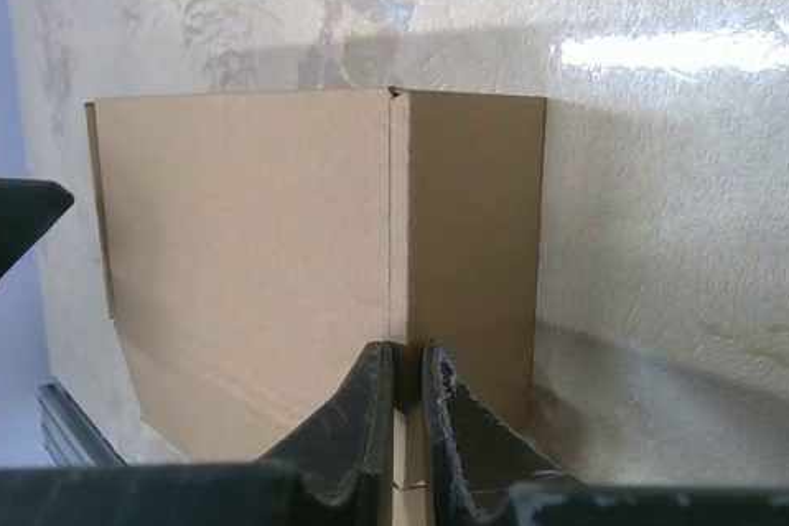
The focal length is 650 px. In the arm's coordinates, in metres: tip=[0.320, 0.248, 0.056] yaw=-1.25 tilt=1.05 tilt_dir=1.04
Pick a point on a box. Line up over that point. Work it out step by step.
Box: at (284, 228)
Spot straight below the gripper: (491, 337)
Error right in the image ≈ -0.038 m
Error up in the image ≈ 0.027 m
Image right, in the arm's axes = (cos(yaw), sin(yaw)) = (cos(-1.25), sin(-1.25)) = (0.315, -0.949)
Image up, in the arm's axes = (-sin(yaw), cos(yaw)) = (0.949, 0.315)
Move = error right × image right + error up × image up = -0.038 × (0.315, -0.949) + 0.027 × (0.949, 0.315) = (0.014, 0.045) m
New position = tip + move = (0.320, 0.248) + (0.014, 0.045) = (0.334, 0.293) m
Length of the move = √(0.014² + 0.045²) = 0.047 m
Lined up already (within 0.02 m)? 0.047 ≥ 0.02, so no
